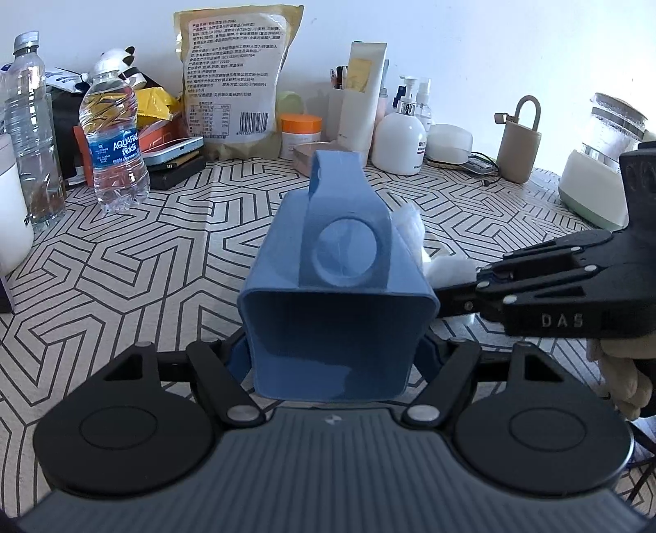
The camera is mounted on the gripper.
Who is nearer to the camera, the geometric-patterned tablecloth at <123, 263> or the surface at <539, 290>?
The surface at <539, 290>
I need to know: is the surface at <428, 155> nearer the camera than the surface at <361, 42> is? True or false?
False
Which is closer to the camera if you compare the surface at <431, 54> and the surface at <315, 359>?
The surface at <315, 359>
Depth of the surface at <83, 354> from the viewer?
0.13 m
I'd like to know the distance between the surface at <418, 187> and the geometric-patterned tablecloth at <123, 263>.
0.35 m
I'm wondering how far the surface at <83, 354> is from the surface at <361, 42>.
0.45 m
